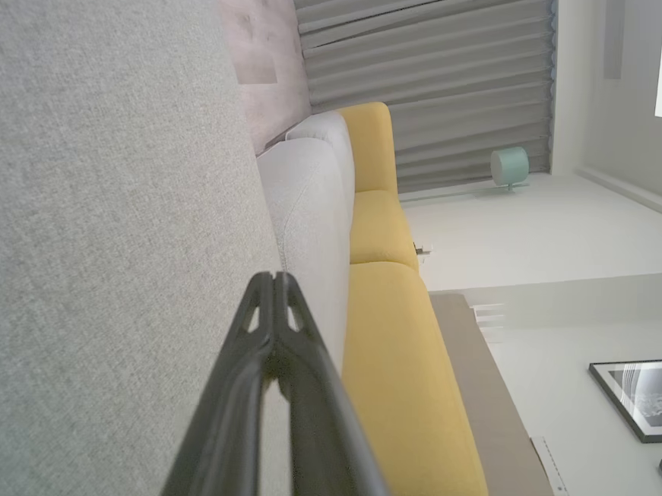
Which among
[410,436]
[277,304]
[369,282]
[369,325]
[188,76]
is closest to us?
[277,304]

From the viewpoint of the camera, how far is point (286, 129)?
7.503 feet

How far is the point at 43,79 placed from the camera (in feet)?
0.415

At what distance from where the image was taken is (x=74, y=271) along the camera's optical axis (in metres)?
0.129

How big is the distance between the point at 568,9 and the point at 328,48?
1.860 m

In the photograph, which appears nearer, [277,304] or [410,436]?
[277,304]

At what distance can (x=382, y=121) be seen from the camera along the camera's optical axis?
2.770 meters

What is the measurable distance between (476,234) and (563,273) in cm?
68.3

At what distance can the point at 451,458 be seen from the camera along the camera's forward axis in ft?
2.785

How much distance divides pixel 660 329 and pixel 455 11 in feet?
8.755

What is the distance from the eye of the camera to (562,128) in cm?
349.5

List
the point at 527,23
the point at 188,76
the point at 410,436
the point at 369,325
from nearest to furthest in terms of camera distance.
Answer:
1. the point at 188,76
2. the point at 410,436
3. the point at 369,325
4. the point at 527,23

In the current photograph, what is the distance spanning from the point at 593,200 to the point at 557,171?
2.726ft

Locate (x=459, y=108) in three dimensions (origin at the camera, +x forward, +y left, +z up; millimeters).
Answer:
(3489, -1115, 1234)

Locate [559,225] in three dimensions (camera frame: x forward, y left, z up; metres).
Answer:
(2.604, -1.454, 0.140)

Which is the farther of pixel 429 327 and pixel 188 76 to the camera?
pixel 429 327

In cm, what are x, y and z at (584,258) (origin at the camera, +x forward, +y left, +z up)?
(217.0, -134.2, -5.9)

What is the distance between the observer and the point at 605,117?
323.3cm

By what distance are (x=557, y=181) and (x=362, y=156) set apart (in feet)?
5.836

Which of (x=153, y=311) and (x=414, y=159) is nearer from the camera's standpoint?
(x=153, y=311)

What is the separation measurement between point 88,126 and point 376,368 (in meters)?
1.075

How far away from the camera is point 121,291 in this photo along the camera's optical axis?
15.3cm

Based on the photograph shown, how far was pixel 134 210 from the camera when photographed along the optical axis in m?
0.168
